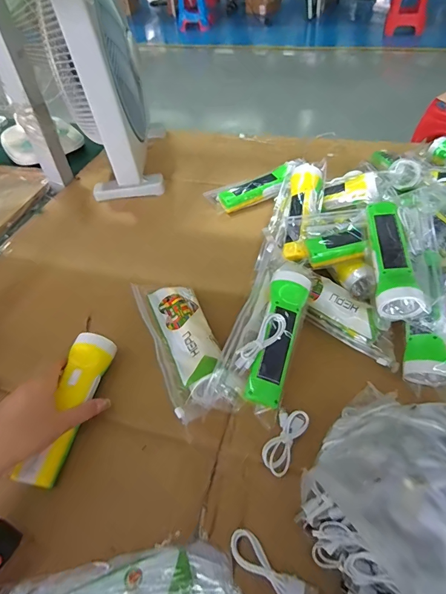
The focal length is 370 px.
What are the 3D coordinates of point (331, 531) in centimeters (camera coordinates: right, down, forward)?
(9.9, 21.0, 34.8)

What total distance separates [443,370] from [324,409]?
139 mm

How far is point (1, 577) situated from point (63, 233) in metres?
0.516

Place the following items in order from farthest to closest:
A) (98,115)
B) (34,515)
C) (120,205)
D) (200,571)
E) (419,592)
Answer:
(120,205) > (98,115) > (34,515) > (200,571) > (419,592)

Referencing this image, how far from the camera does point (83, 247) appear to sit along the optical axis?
68.4cm

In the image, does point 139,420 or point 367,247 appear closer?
point 139,420

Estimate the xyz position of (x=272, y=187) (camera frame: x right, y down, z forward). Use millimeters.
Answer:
(96, -215, 696)

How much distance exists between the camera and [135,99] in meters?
0.726

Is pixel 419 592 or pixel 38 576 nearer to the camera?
pixel 419 592

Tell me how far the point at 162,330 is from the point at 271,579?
282 mm

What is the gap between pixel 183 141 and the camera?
93.4cm

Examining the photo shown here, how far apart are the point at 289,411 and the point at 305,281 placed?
0.537 feet

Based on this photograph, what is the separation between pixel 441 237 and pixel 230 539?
43.3 cm

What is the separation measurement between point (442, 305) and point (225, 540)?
1.126 ft

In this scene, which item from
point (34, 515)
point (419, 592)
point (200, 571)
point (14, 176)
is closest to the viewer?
point (419, 592)

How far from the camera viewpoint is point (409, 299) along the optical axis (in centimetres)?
42.2

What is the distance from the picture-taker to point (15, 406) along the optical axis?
39.4cm

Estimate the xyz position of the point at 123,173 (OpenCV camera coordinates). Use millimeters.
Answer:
(-200, -251, 733)

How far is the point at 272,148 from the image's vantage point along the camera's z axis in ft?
2.871

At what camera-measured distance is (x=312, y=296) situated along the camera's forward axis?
1.626 ft

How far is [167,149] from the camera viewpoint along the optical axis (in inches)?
35.21

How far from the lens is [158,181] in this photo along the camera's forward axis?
0.761 m

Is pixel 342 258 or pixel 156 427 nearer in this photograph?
pixel 156 427
